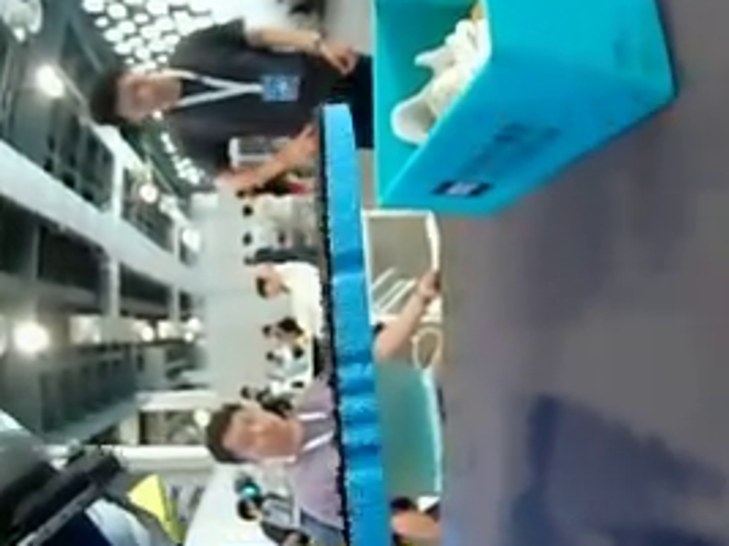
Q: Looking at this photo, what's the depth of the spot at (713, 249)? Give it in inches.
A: I'd estimate 12.1 in.
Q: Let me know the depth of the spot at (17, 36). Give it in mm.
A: The depth is 5446 mm.
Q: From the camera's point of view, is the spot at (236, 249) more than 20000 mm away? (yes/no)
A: No
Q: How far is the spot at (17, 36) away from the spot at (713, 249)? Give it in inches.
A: Approximately 285.3 in.
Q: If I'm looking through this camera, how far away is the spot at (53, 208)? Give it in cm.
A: Estimated at 619.2 cm.
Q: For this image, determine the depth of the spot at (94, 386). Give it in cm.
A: It's about 698.9 cm away.
